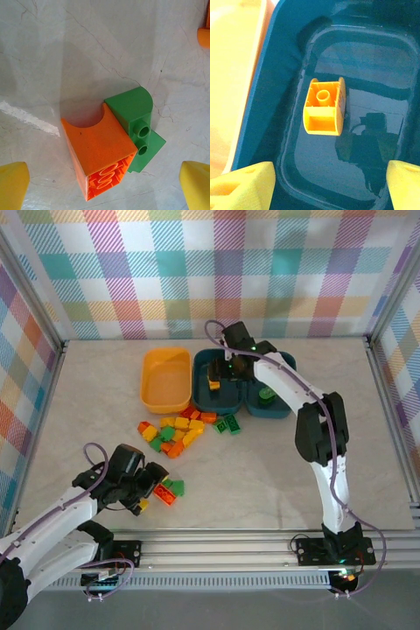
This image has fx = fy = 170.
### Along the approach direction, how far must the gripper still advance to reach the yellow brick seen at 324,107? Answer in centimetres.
About 7.3cm

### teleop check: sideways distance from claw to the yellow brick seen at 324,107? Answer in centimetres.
Left by 0.5cm

